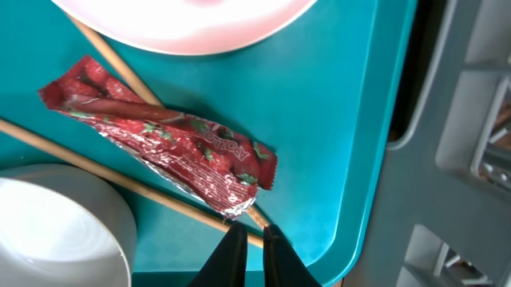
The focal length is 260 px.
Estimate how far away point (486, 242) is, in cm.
11.1
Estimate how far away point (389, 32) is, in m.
0.156
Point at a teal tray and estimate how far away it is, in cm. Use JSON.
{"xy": [335, 119], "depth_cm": 17.8}
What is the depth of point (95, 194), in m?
0.147
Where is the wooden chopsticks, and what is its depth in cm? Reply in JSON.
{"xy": [120, 179], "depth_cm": 17.2}
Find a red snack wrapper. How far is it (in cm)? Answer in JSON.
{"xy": [167, 143], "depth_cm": 14.8}
